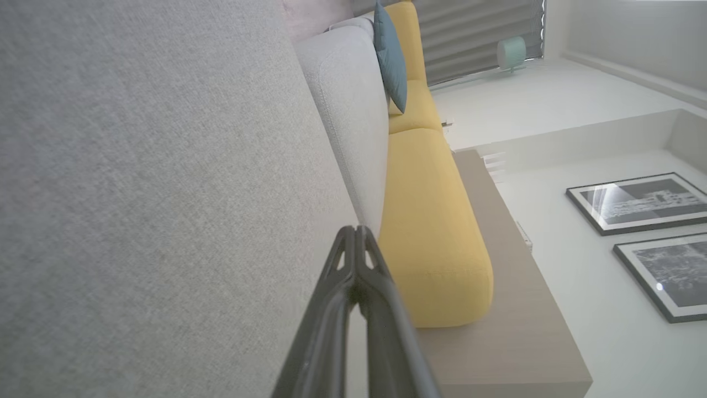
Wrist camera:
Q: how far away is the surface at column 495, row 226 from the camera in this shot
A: 126 cm.
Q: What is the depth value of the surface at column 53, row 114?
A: Its depth is about 10 cm.
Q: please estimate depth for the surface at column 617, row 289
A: About 113 cm from the camera.
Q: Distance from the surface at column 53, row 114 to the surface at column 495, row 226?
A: Roughly 140 cm in a straight line.
